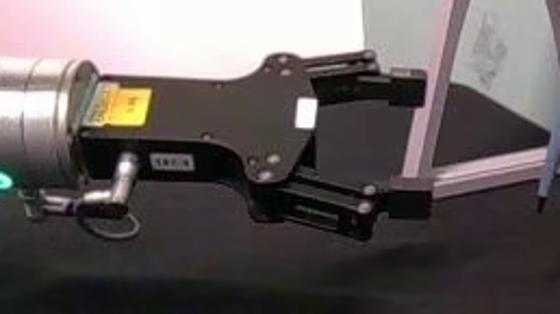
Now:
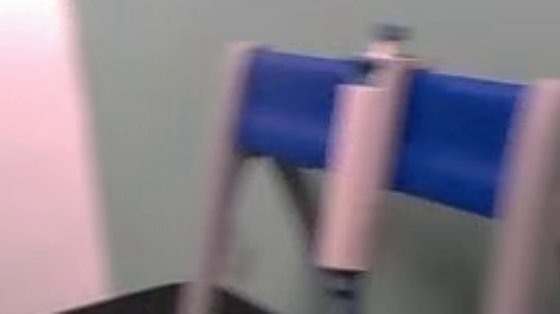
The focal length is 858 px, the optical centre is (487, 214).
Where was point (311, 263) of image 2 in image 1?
[556, 56]
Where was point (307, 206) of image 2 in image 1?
out of view
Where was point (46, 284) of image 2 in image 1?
hidden
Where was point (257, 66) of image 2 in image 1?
out of view
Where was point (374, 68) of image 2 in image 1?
out of view
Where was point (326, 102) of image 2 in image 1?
out of view
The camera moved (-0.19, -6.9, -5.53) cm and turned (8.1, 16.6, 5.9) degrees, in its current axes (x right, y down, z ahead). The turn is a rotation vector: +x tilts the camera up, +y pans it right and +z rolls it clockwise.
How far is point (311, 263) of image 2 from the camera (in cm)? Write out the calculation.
Same point in image 1: (556, 56)
Lens distortion: small
Without the rotation = (556, 56) rotated by (-8.1, -16.6, -5.9) degrees = (295, 184)
Shift in y = 184 - 263 = -79 px
Pixels from centre = 184 - 214 = -30 px
Depth = (focal length * move down - pixels from centre * move ahead) / shift = (858 * (-6.9) - (-30) * (-5.53)) / (-79) = (-5920.2 - 165.9) / (-79) = -6086.1 / (-79) = 77.0 cm
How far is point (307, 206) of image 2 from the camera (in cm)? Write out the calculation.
Same point in image 1: out of view, so can't triangulate
Depth ~ 65.2 cm
